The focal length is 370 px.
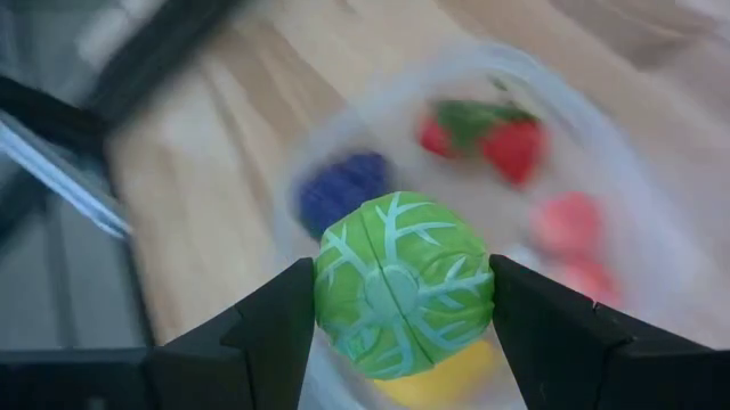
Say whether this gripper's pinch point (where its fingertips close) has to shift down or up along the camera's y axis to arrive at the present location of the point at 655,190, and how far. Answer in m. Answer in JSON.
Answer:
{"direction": "up", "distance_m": 0.027}

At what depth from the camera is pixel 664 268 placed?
17.0cm

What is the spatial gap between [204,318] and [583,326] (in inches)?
10.77

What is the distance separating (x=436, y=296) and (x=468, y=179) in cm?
14.1

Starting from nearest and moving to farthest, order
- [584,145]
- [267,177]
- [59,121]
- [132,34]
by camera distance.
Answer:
[584,145]
[267,177]
[59,121]
[132,34]

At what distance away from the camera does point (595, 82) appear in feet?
0.662

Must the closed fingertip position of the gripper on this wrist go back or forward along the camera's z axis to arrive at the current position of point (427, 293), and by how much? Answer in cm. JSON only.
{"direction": "back", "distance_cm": 2.2}

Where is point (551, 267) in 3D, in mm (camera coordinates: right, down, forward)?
(90, 29, 179)

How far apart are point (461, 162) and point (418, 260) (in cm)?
14.5

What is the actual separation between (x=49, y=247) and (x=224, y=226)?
23.9cm

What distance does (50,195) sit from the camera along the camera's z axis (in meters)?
0.396

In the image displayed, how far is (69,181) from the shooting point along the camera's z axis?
324 mm

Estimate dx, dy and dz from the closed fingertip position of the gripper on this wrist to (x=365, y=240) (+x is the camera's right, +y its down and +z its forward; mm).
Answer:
(-11, -10, -16)

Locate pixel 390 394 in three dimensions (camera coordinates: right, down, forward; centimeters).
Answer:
(1.1, 8.6, 17.0)

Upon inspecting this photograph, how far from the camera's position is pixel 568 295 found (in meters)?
0.078

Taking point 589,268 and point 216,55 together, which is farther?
point 216,55

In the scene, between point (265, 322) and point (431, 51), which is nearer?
point (265, 322)

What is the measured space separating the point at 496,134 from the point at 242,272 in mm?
199

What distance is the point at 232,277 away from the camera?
0.905ft

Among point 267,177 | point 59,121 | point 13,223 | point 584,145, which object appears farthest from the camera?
point 13,223

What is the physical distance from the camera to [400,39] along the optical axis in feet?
0.862

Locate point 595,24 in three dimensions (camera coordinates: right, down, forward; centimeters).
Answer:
(13.1, -10.4, 20.9)

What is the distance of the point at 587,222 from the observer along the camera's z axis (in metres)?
0.161

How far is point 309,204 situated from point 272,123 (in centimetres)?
12.3

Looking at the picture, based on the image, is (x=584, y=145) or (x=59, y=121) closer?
(x=584, y=145)

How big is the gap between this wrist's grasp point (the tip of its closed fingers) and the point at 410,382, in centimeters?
8.2

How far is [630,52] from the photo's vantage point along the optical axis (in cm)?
19.8
